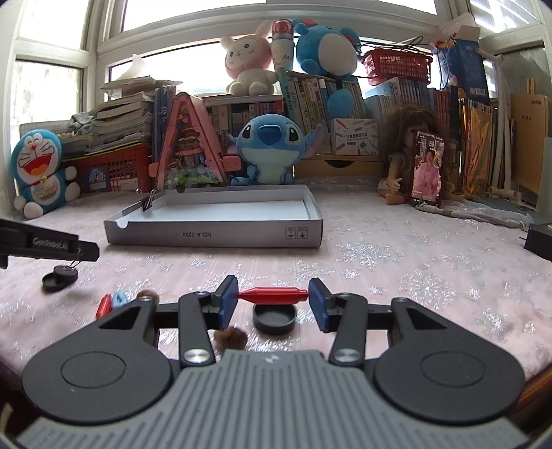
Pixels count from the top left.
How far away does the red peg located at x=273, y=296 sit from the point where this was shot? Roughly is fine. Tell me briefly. It's roughly 14 cm from the lens.
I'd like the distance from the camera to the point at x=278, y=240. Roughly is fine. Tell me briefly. Roughly 31 cm from the viewpoint.
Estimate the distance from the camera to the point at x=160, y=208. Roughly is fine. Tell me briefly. Its depth is about 49 cm.
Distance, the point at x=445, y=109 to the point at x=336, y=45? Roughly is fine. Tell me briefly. It's about 37 cm.
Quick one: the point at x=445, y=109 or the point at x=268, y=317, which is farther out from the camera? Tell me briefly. The more distant is the point at x=445, y=109.
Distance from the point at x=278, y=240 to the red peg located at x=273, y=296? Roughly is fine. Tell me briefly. Roughly 17 cm.
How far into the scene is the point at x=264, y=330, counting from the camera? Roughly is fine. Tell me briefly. Looks like 17 cm.
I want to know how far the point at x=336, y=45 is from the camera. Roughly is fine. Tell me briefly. The depth is 59 cm.
